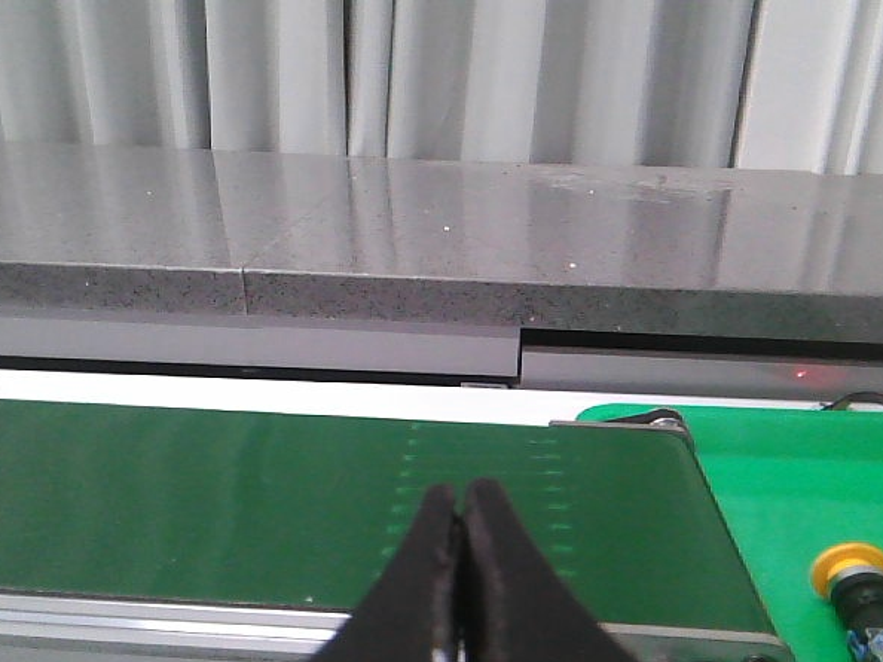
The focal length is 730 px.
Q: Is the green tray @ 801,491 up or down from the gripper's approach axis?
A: Down
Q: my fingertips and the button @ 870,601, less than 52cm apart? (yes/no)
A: Yes
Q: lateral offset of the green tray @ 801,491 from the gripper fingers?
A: Right: 9in
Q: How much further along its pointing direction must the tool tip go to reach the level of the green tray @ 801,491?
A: 13in
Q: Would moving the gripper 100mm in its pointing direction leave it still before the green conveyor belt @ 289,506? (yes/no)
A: Yes
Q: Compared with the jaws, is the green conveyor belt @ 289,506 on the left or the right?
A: Left
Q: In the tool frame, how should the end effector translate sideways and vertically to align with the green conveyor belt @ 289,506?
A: Left: 3in, down: 5in
